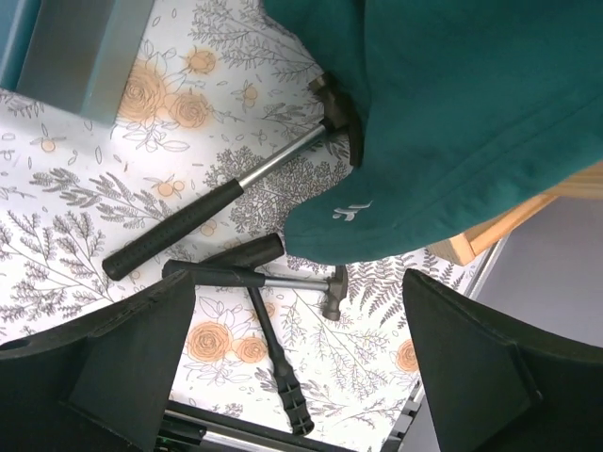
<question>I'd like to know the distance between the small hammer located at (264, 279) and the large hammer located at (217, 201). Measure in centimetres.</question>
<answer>7.5 cm.</answer>
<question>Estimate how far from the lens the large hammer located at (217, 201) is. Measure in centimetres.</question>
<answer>30.2 cm.</answer>
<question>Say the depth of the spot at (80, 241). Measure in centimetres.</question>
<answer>29.4 cm.</answer>
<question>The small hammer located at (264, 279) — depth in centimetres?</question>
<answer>30.9 cm.</answer>
